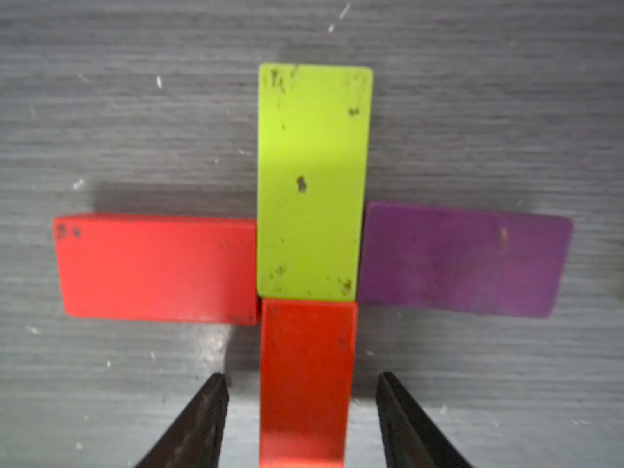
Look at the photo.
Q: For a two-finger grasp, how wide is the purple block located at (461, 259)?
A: 2.8 centimetres
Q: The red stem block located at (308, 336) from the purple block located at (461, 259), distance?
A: 4.8 centimetres
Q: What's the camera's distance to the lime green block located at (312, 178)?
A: 6.9 centimetres
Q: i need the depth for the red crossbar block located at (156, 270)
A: 7.7 centimetres
